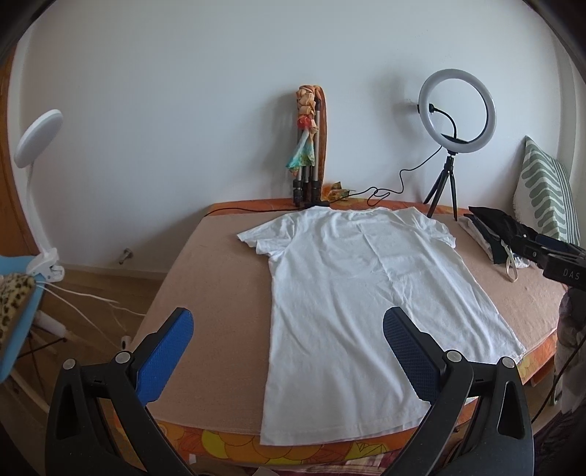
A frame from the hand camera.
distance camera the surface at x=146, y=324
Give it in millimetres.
297 millimetres
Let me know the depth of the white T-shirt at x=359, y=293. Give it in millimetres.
345 millimetres
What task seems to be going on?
Two grippers appear to be about to fold a garment that has been laid out flat.
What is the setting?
A room with a plain pale wall
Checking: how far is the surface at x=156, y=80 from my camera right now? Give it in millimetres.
449 millimetres
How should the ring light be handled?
Move it gently by its stand and avoid pulling on its cable.
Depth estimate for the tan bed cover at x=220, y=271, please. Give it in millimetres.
407 millimetres
